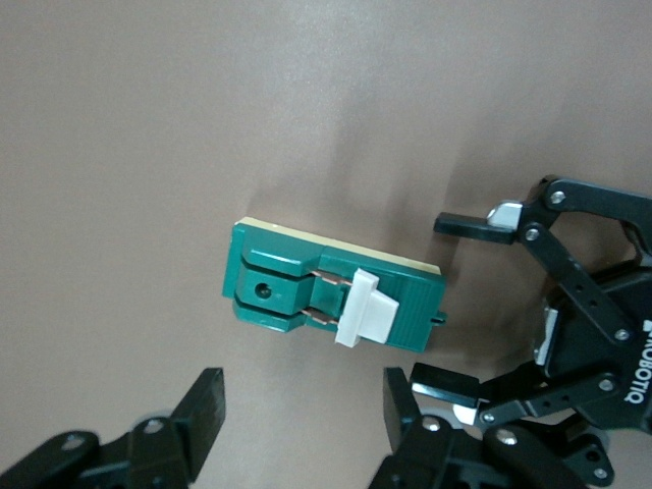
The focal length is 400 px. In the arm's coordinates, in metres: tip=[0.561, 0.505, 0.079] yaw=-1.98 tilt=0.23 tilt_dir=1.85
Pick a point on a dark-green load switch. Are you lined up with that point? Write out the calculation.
Dark-green load switch: at (290, 279)
Where the gripper would land: (323, 334)
Error right in the picture ≈ -0.013 m
Error up in the picture ≈ 0.035 m
Picture right, in the arm's axes = (cos(yaw), sin(yaw)) = (cos(-1.98), sin(-1.98)) = (-0.398, -0.917)
Picture up, in the arm's axes = (-sin(yaw), cos(yaw)) = (0.917, -0.398)
Move = error right × picture right + error up × picture up = -0.013 × (-0.398, -0.917) + 0.035 × (0.917, -0.398) = (0.037, -0.002) m
Goal = tip + move = (0.561, 0.505) + (0.037, -0.002) = (0.598, 0.503) m
Distance to move = √(0.037² + (-0.002)²) = 0.037 m
Lined up (within 0.02 m)? 0.037 ≥ 0.02, so no
